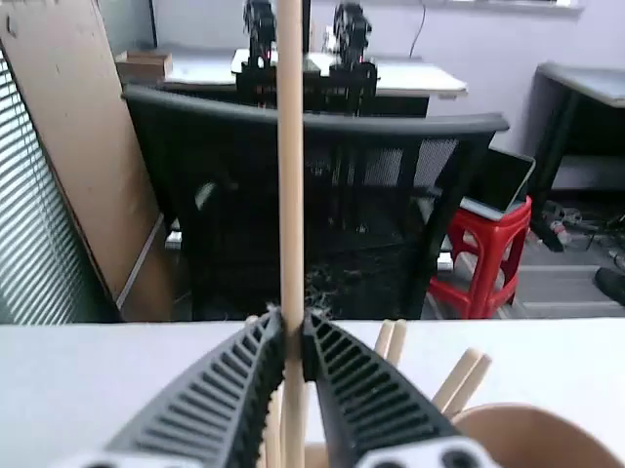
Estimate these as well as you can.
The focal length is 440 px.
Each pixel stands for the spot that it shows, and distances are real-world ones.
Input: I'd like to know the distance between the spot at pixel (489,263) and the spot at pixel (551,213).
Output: About 114 centimetres
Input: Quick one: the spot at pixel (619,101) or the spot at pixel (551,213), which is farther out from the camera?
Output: The spot at pixel (551,213)
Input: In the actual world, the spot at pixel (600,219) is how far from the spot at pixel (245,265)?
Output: About 219 centimetres
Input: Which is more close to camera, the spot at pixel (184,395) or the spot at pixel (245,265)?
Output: The spot at pixel (184,395)
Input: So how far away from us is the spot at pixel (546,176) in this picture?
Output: About 222 centimetres
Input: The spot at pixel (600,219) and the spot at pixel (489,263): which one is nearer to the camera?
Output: The spot at pixel (489,263)
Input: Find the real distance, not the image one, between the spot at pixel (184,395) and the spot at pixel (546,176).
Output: About 246 centimetres
